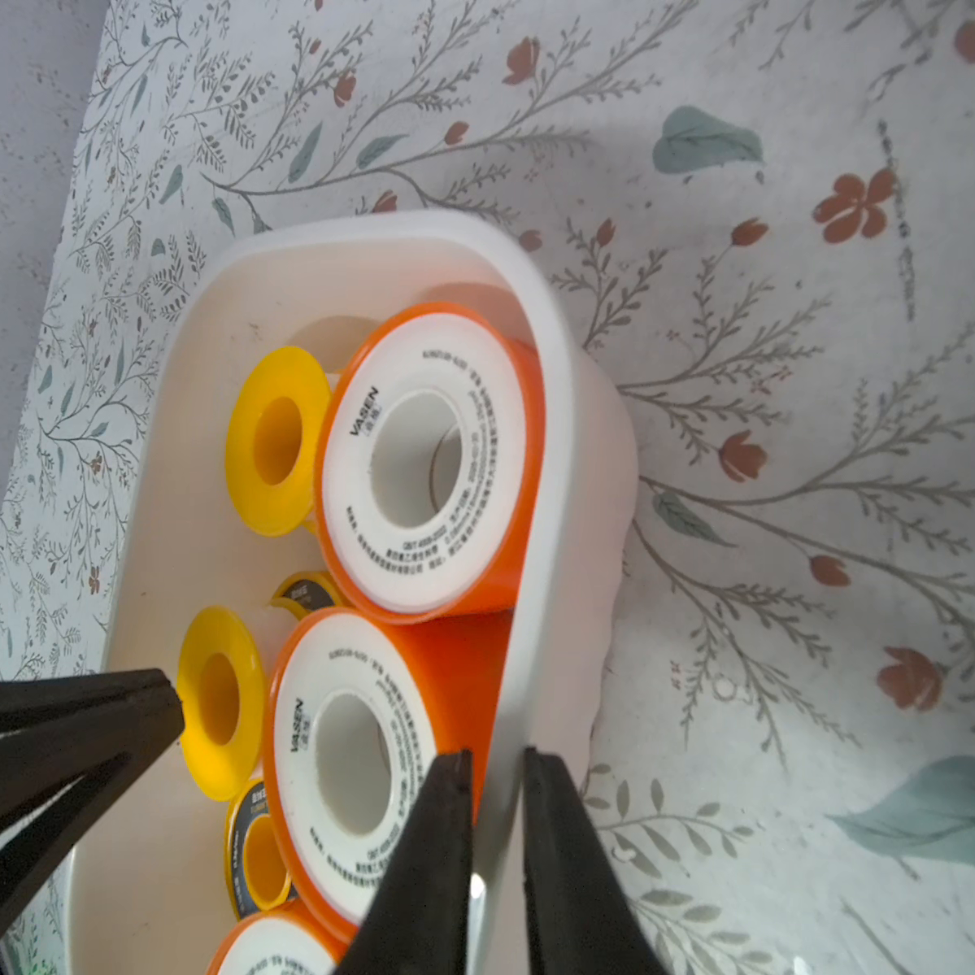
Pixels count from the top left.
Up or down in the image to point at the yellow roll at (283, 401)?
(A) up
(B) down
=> A
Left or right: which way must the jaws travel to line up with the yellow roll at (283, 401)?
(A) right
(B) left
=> B
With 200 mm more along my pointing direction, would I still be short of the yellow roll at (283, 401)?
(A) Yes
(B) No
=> B
